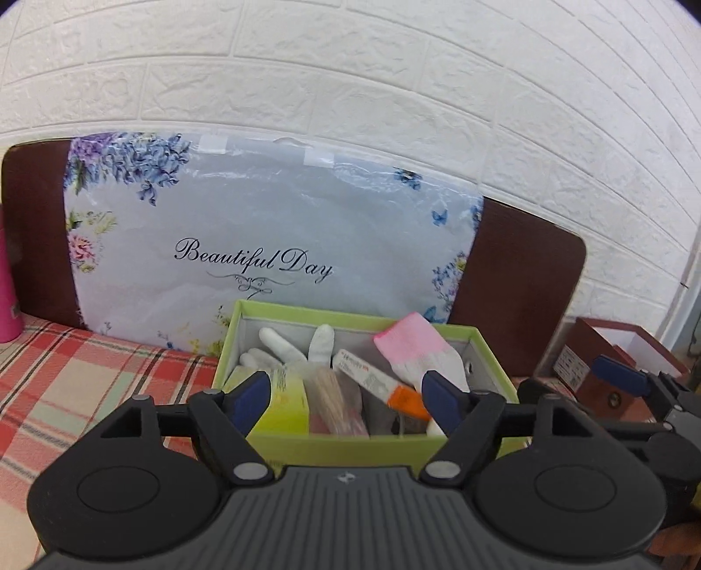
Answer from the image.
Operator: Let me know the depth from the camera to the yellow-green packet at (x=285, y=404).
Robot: Approximately 21.3 centimeters
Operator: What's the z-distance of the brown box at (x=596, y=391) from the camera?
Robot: Approximately 37.5 centimeters
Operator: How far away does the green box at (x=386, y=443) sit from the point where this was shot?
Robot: Approximately 21.2 centimeters
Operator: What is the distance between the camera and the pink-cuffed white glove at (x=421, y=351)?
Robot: Approximately 30.7 centimeters
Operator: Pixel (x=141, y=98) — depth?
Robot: Approximately 25.2 centimeters
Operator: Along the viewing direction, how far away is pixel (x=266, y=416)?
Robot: Approximately 20.1 centimeters
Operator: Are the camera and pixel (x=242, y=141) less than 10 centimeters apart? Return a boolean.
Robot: False
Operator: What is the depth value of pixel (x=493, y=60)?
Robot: Approximately 27.2 centimeters
